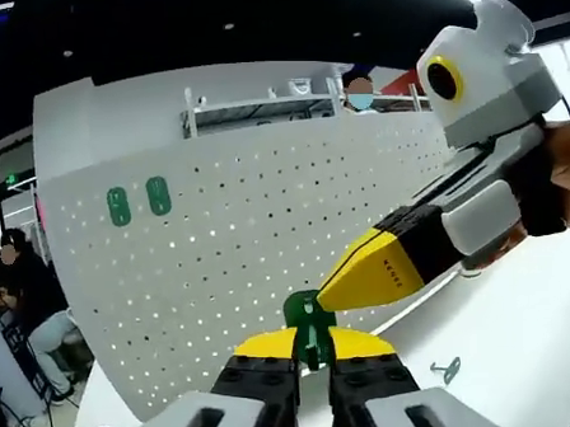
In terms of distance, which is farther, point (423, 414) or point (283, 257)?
point (283, 257)

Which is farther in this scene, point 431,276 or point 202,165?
point 202,165

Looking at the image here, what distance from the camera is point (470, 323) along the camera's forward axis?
1.120ft

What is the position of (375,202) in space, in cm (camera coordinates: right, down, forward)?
(14.4, -1.7, 41.1)

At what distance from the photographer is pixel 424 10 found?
2.24 meters

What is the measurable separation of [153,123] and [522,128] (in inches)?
116.89

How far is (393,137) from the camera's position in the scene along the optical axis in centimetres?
42.5

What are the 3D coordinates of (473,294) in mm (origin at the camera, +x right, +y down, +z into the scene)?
(361, 163, 412)

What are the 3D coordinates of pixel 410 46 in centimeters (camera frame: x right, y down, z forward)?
(179.6, -246.5, 308.6)

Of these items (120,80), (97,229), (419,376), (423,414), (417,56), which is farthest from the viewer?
(417,56)

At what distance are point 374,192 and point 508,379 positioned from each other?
1.148 feet

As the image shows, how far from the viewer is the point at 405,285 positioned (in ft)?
0.32

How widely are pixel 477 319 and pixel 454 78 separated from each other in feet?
1.37

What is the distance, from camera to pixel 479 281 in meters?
0.45

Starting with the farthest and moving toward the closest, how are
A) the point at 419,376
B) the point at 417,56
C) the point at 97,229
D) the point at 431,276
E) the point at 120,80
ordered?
the point at 417,56 → the point at 120,80 → the point at 419,376 → the point at 97,229 → the point at 431,276

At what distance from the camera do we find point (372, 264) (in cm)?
10.2

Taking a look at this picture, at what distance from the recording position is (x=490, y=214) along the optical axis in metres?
0.08

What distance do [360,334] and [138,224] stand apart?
0.27 m

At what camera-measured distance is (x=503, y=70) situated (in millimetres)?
77

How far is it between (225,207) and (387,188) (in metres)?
0.26

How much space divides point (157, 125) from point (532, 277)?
9.916 ft

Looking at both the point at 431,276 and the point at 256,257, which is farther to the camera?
the point at 256,257

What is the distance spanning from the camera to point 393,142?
425mm
